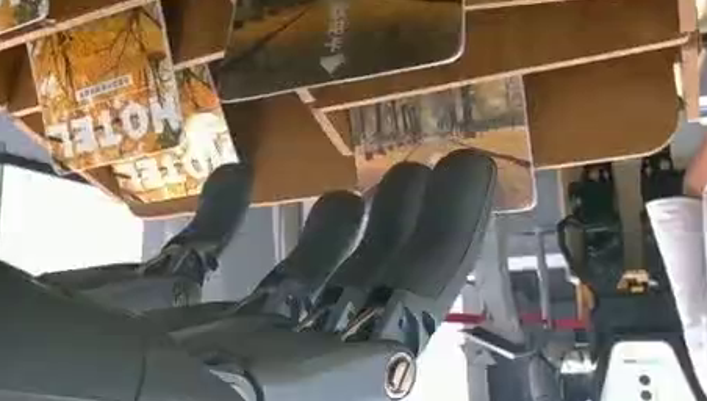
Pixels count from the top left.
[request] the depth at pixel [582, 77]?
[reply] 19.5cm
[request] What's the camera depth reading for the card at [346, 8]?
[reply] 14.2cm
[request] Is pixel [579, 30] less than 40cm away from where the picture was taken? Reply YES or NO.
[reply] YES
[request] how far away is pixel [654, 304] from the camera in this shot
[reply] 192.5cm
